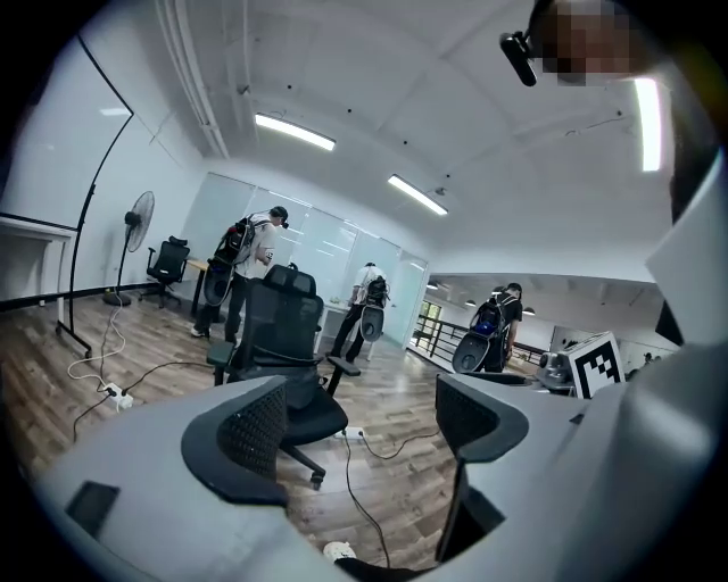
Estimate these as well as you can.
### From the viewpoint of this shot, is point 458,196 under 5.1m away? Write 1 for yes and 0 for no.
1

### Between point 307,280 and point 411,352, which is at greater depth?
Point 411,352, I'd say.

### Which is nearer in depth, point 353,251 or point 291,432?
Point 291,432 sits closer.

